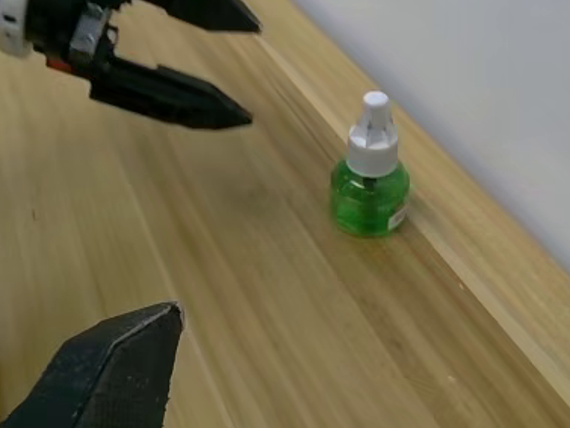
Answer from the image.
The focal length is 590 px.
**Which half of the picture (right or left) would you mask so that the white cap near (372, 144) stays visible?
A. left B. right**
A. left

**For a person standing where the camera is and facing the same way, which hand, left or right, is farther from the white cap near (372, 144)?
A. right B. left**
B. left

